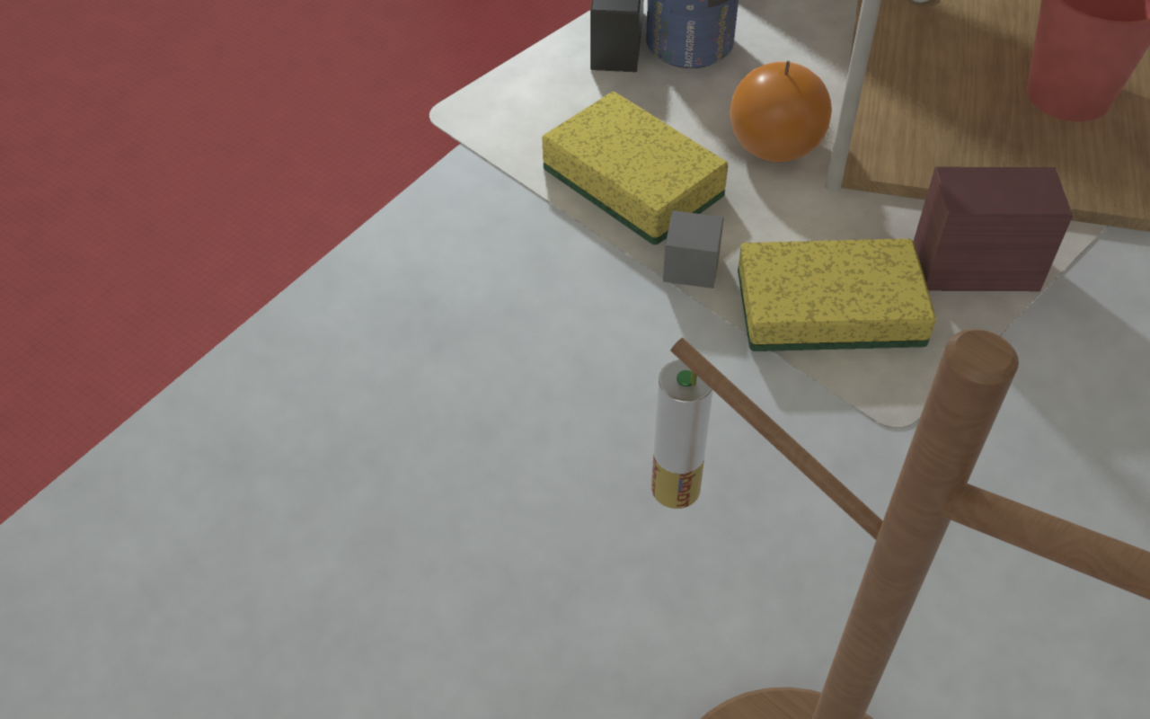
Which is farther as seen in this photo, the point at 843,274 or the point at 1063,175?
the point at 1063,175

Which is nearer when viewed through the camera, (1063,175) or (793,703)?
(793,703)

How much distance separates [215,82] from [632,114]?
173.0 centimetres

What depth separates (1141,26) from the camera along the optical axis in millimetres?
777

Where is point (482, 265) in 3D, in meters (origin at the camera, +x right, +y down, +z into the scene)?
(-0.062, -0.063, 0.785)

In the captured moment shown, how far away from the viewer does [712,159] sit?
2.627ft

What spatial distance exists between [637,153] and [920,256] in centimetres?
20.2

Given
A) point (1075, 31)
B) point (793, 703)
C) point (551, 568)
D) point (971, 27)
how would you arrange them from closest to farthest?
point (793, 703), point (551, 568), point (1075, 31), point (971, 27)

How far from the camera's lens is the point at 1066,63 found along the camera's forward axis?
2.676ft

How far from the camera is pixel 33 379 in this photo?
1.860 meters

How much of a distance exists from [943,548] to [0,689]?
0.502 m

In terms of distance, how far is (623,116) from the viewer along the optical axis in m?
0.831

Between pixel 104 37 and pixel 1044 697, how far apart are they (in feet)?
7.777

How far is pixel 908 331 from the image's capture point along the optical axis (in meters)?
0.719

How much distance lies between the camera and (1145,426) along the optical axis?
0.694 m

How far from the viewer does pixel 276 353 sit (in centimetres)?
73.8

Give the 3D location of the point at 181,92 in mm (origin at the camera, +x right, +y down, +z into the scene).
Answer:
(-779, -530, 2321)
